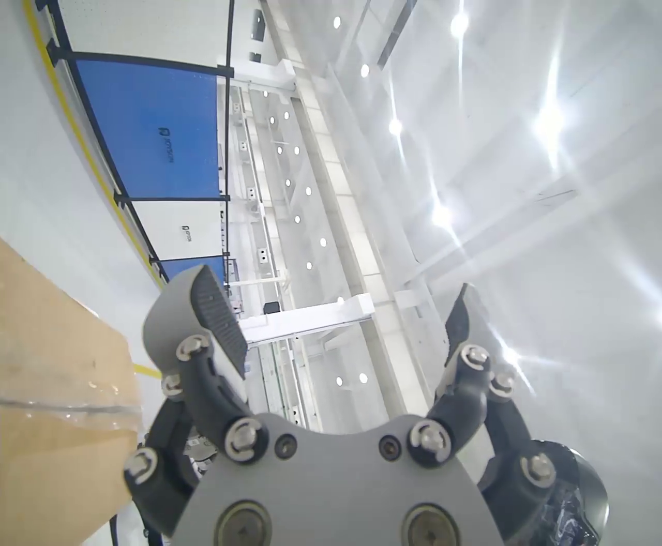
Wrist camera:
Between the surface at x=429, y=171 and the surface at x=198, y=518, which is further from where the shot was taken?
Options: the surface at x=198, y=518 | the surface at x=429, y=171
the surface at x=429, y=171

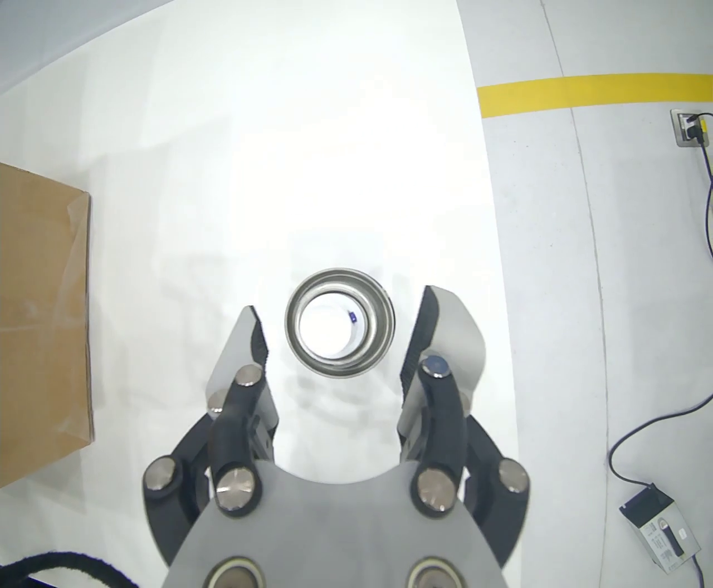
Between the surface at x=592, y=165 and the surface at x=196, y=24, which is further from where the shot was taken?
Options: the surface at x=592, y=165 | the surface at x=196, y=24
the surface at x=592, y=165

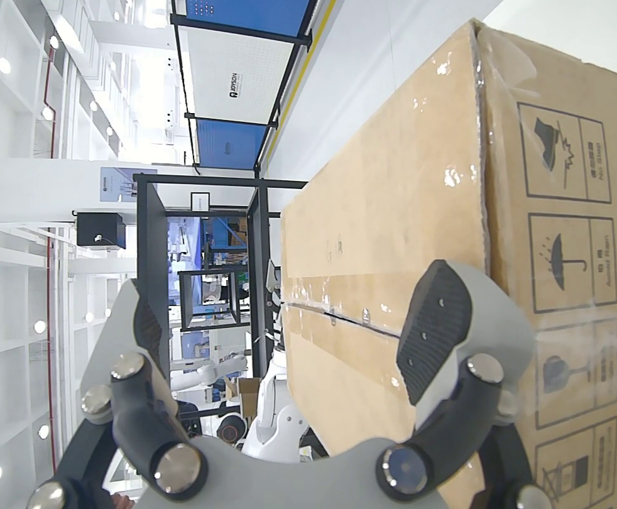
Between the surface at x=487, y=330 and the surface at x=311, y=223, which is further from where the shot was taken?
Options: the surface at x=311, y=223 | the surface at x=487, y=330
the surface at x=311, y=223

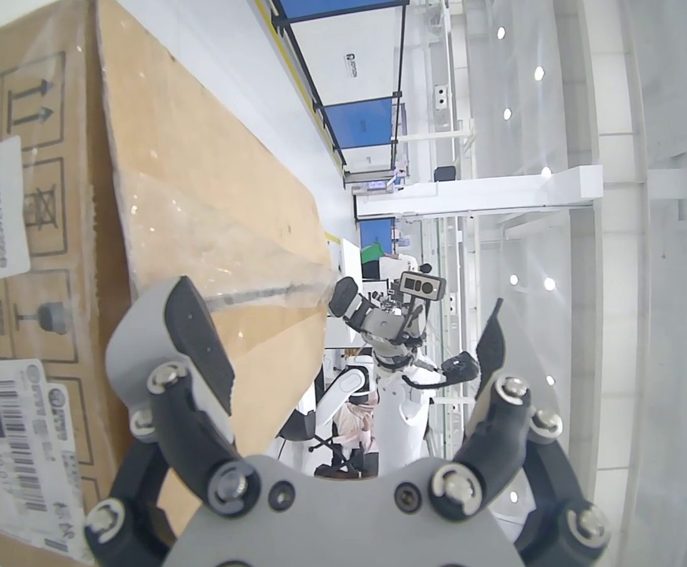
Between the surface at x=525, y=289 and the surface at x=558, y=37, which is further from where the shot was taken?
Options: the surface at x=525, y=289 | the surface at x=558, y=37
the surface at x=525, y=289

